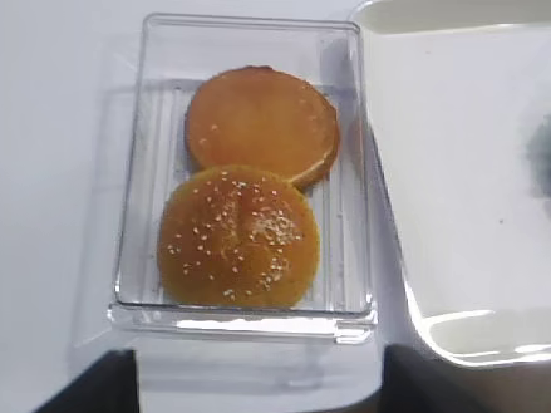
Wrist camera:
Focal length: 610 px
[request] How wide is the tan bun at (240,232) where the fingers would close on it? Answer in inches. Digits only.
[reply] 3.4
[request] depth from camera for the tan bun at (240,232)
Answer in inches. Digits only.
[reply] 12.9
